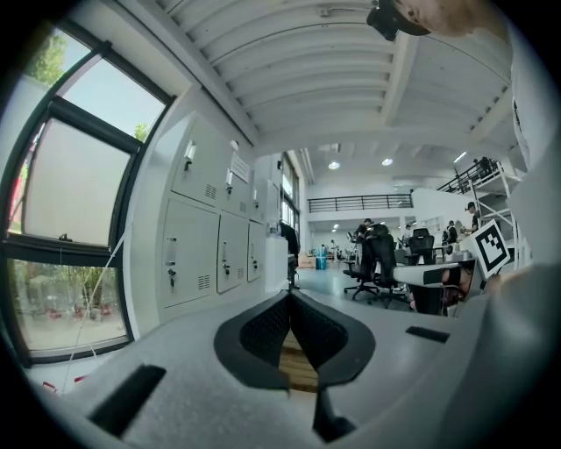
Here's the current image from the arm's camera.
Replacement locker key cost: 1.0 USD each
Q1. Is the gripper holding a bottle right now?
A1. No, no bottle in it.

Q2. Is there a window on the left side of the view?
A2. Yes, a large one.

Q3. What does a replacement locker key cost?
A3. A replacement locker key costs 1.0 USD.

Q4. camera to the lockers at (210, 250) distance pls
Measure in centimetres.
A4. approx. 61.3 cm

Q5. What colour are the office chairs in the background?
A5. The office chairs are black.

